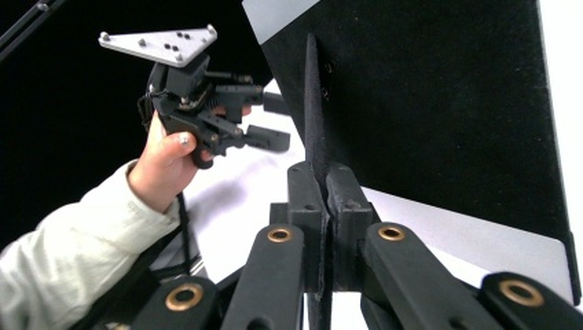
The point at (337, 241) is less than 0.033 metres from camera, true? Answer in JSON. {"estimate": false}
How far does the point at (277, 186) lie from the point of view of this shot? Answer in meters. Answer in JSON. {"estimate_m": 0.350}
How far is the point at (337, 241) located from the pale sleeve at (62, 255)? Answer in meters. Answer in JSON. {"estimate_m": 0.410}
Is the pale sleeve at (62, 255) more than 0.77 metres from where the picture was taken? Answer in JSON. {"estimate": false}
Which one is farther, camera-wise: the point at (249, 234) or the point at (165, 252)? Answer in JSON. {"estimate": "point at (165, 252)"}
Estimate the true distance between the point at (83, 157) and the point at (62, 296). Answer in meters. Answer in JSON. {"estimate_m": 0.806}
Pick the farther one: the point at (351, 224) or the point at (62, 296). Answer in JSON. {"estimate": "point at (62, 296)"}
